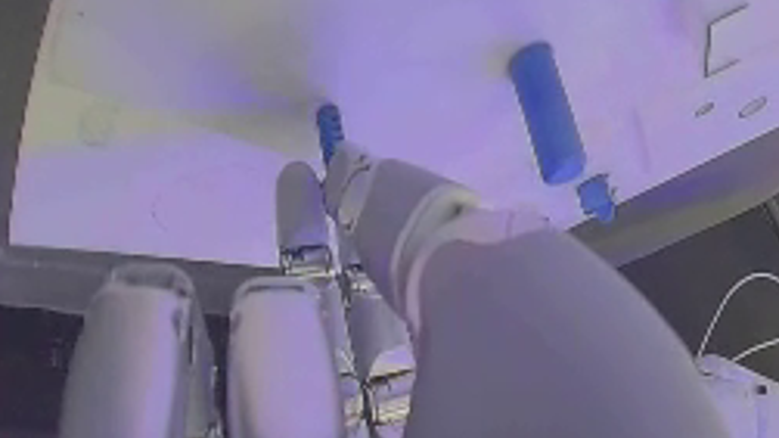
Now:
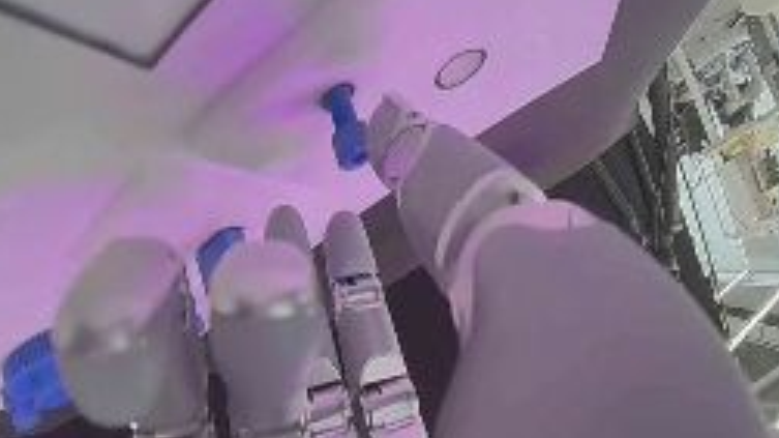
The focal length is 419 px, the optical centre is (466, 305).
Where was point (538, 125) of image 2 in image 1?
[745, 162]
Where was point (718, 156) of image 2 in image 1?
out of view
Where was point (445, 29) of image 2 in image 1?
[754, 86]
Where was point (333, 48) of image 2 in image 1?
[716, 86]
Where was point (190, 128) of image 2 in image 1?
[644, 105]
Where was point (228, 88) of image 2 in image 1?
[672, 91]
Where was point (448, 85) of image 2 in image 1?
[737, 117]
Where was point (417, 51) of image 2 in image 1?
[739, 95]
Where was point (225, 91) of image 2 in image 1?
[670, 92]
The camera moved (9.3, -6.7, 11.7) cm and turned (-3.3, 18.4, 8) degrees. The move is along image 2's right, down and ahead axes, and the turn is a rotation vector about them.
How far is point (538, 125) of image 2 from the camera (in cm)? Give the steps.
In image 1: (745, 162)
Lens distortion: too large to triangulate
Depth by eye ≈ 30.4 cm
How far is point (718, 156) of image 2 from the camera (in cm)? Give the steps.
In image 1: out of view, so can't triangulate
Depth by eye ≈ 254.0 cm
